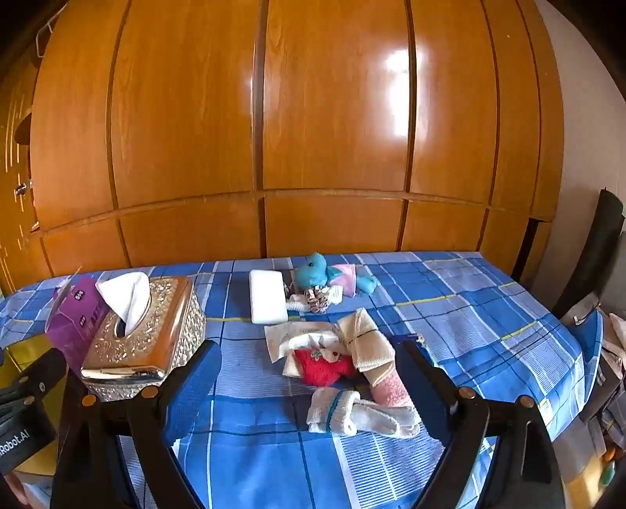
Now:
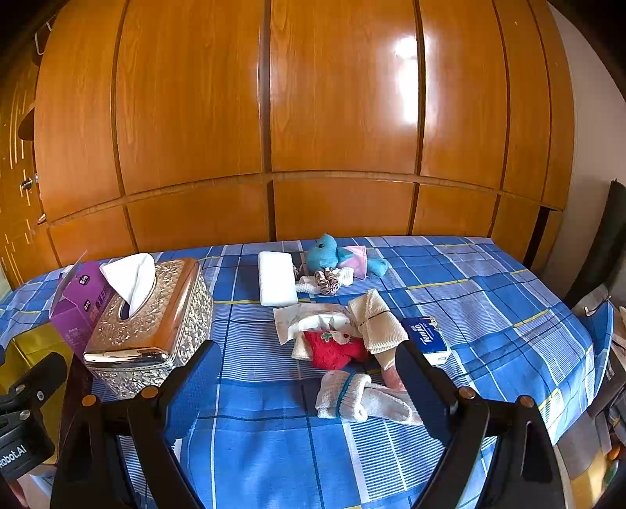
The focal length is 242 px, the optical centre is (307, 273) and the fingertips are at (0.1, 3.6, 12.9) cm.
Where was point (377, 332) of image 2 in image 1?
[365, 350]
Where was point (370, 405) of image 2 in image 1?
[359, 420]
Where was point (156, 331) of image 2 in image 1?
[152, 350]
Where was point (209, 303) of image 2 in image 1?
[202, 321]
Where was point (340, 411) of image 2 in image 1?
[331, 426]
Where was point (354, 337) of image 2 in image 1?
[343, 355]
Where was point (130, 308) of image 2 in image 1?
[126, 326]
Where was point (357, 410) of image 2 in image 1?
[346, 425]
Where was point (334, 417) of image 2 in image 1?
[325, 431]
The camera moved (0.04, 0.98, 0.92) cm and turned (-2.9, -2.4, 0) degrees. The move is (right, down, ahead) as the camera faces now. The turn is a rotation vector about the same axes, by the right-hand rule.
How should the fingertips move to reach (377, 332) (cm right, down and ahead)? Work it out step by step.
In image 1: (365, 350)
Lens distortion: small
Corrected for the turn = (365, 350) rotated by (2.9, 2.4, 0) degrees = (375, 337)
Shift in y = 337 − 332 = 5 px, too small to triangulate
Estimated depth ≈ 25.1 cm
Right of the camera ≈ 7.6 cm
Down from the camera ≈ 6.5 cm
Offset = (right, down, depth) − fingertips = (7.6, 6.5, 25.1) − (0.1, 3.6, 12.9) = (7.5, 2.9, 12.2) cm
Between the fingers? no
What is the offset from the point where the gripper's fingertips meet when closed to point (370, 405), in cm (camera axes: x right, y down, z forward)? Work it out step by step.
In image 1: (359, 420)
Lens distortion: too large to triangulate
Estimated depth ≈ 19.6 cm
Right of the camera ≈ 5.9 cm
Down from the camera ≈ 12.3 cm
Offset = (right, down, depth) − fingertips = (5.9, 12.3, 19.6) − (0.1, 3.6, 12.9) = (5.8, 8.7, 6.7) cm
Between the fingers? no
